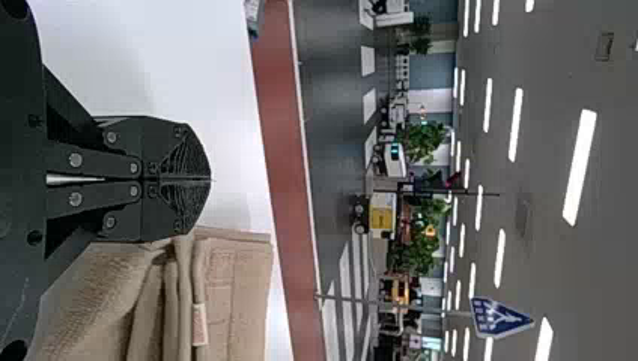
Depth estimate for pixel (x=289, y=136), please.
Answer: ~287.7 centimeters
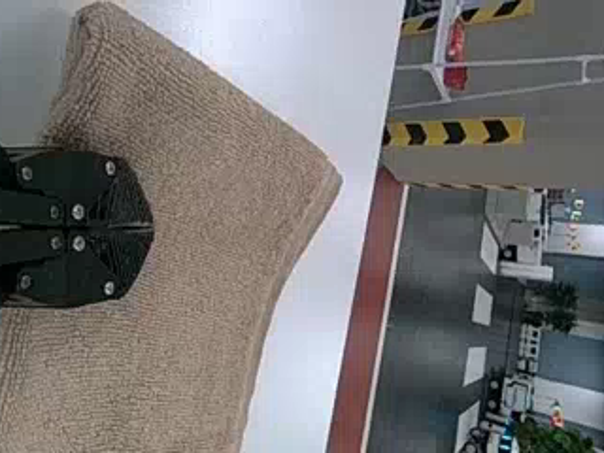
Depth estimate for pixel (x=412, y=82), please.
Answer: ~218.1 centimeters
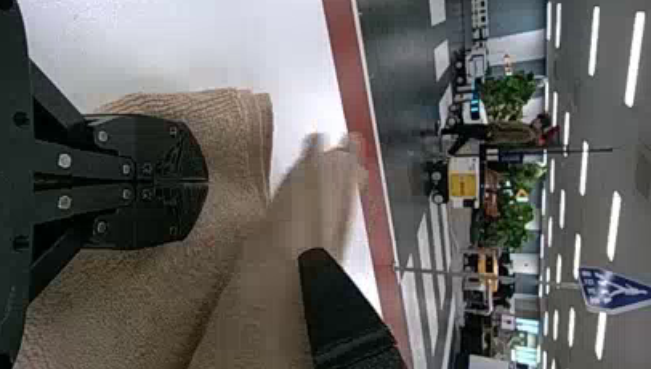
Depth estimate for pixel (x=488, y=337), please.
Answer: ~787.0 centimeters
